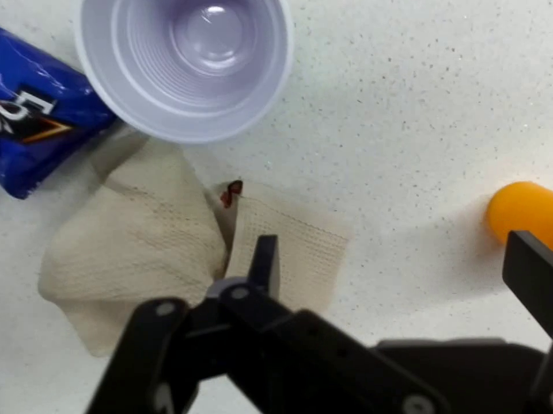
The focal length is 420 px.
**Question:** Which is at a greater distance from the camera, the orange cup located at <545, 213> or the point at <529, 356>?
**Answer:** orange cup located at <545, 213>

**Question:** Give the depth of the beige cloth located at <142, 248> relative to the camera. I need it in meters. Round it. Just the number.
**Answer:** 0.31

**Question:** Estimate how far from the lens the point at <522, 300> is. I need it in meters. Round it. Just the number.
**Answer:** 0.14

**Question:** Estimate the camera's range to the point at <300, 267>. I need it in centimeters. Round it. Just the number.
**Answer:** 36

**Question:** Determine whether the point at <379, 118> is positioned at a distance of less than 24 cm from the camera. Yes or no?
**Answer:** no

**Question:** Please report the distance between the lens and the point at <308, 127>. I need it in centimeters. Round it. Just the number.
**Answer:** 34

